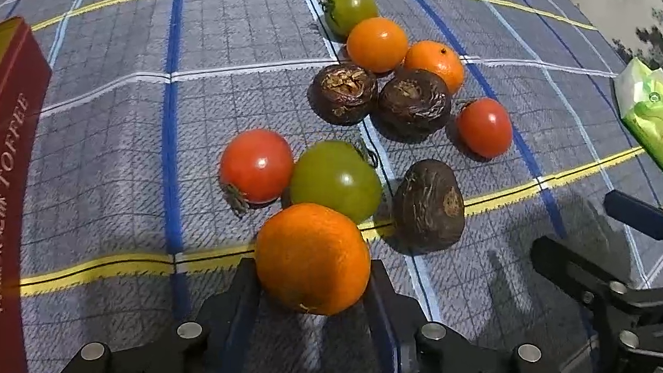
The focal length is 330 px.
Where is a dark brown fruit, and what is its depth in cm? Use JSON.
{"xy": [426, 202], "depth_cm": 12.5}
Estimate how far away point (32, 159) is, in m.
0.141
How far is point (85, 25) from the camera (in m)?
0.197
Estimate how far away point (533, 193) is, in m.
0.171
